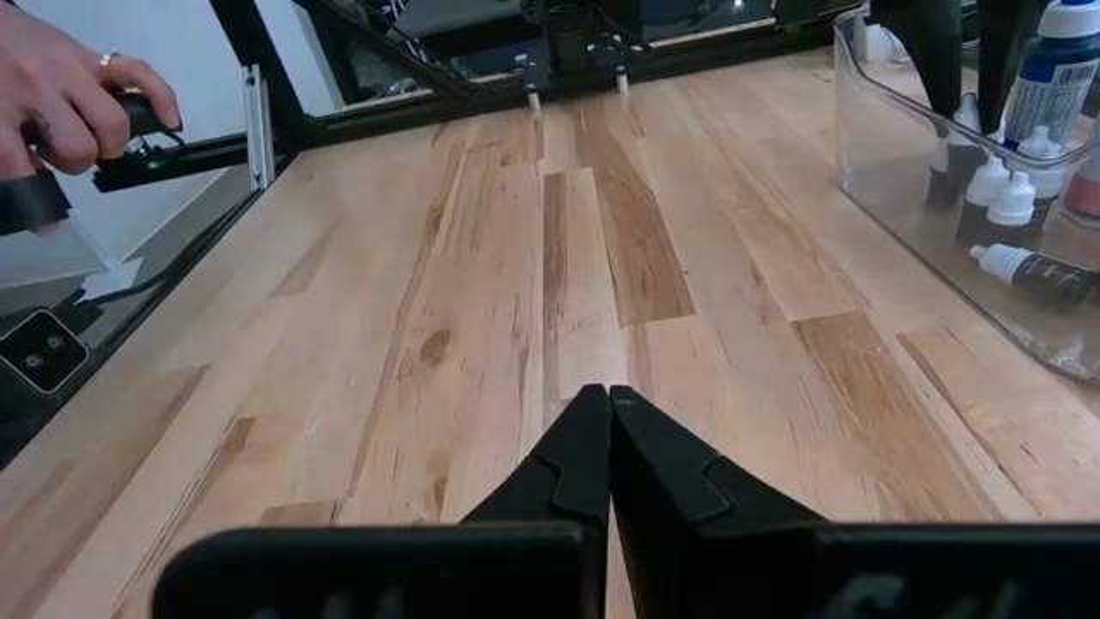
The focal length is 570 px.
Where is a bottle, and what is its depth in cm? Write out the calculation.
Location: (990, 177)
Opposite edges: (959, 240), (1001, 159)
Size in the image = √((1001 − 959)² + (240 − 159)²) = 91 px
Actual size ≈ 4.6 cm
Distance from the camera = focal length × actual size ÷ size in the image = 570 × 4.6 ÷ 91 = 28.8 cm
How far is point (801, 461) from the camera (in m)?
0.229
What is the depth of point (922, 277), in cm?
30.4
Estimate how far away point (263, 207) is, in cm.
58.8
